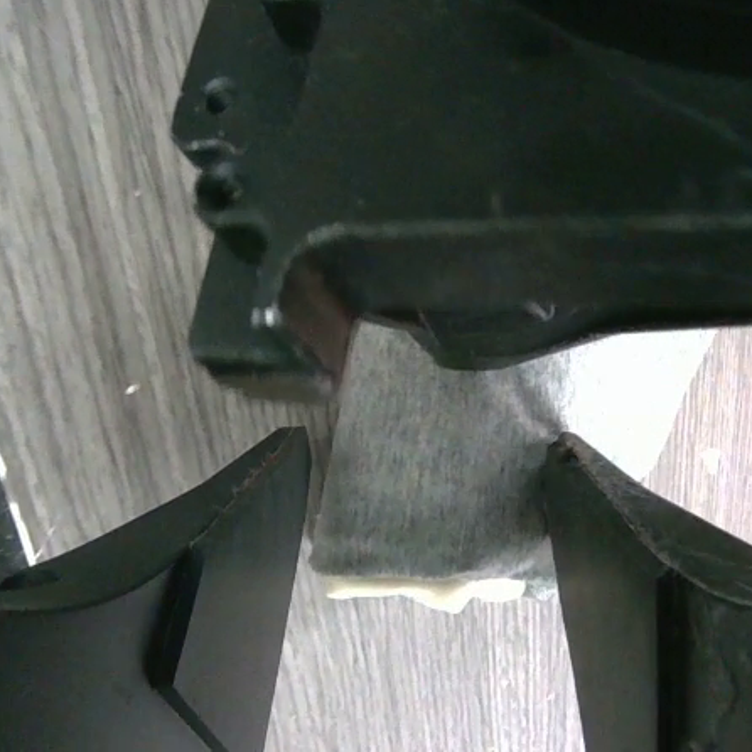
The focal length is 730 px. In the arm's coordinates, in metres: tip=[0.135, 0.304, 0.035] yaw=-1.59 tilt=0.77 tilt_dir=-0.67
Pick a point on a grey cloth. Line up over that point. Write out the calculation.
Grey cloth: pixel (427, 516)
Going straight down, the gripper lands at: (421, 444)
Gap right in the image ~ -0.003 m
Gap up in the image ~ -0.013 m
Image right, in the arm's axes = (cos(yaw), sin(yaw)) = (cos(-1.59), sin(-1.59)) = (-0.019, -1.000)
Image up, in the arm's axes = (-sin(yaw), cos(yaw)) = (1.000, -0.019)
Move = gap right * image right + gap up * image up = -0.003 * (-0.019, -1.000) + (-0.013) * (1.000, -0.019) = (-0.013, 0.003) m
New position = tip + move = (0.135, 0.304) + (-0.013, 0.003) = (0.122, 0.307) m
Length of the move = sqrt((-0.013)**2 + 0.003**2) = 0.013 m
Lined up before moving (within 0.02 m)? 0.013 < 0.02, so yes
